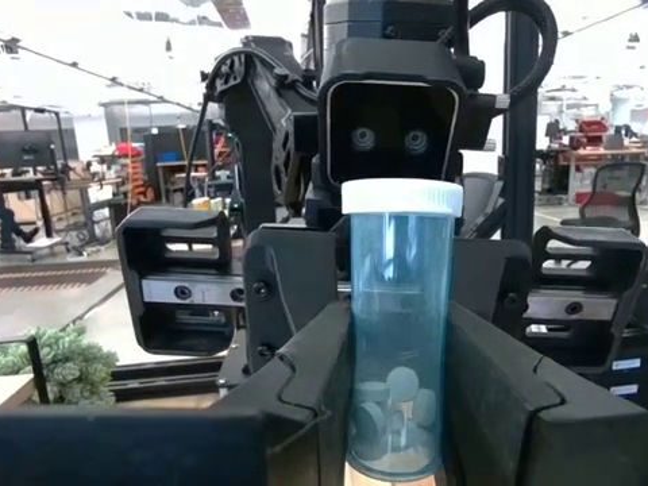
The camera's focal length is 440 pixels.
How far off is the spot at [411, 311] from whoever took this picture? Reply in plain English. The spot at [411, 311] is at a depth of 8.6 cm.
Which object, the spot at [269, 393] or the spot at [381, 35], has more distance to the camera? Reply in plain English. From the camera's viewpoint, the farther of the spot at [269, 393] and the spot at [381, 35] is the spot at [381, 35].
How far does the camera sit from the spot at [216, 342]? Reply in plain English. From the viewpoint of this photo, the spot at [216, 342] is 17.1 cm away.
From the camera, how far is the spot at [239, 417]? Reply in plain English. The distance between the lens and the spot at [239, 417] is 3.6 cm.
